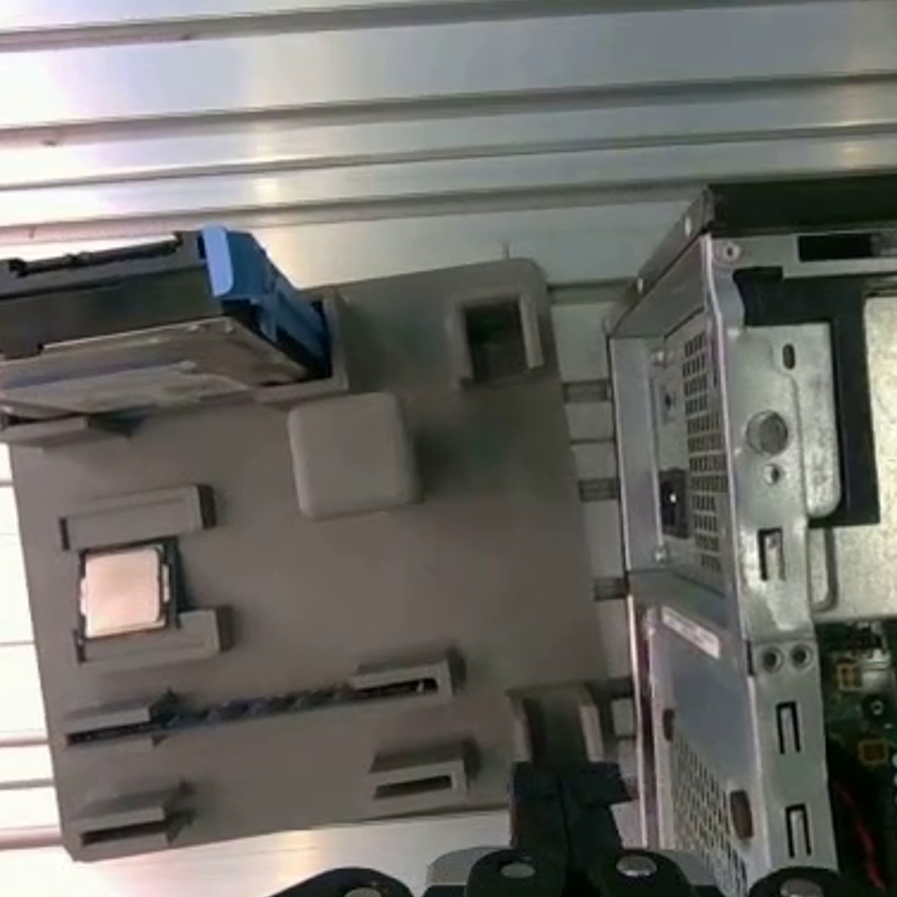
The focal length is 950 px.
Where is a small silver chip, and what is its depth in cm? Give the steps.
Position in the image: (127, 584)
Edge pixels: (80, 597), (168, 586)
Apparent span = sqrt((168 - 80)**2 + (597 - 586)**2) = 89 px
Actual span ~ 3.3 cm
Distance = focal length * actual span / apparent span = 950 * 3.3 / 89 = 35.2 cm
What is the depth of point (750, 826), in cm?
21.5
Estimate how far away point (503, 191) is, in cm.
38.3
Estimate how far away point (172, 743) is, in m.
0.36
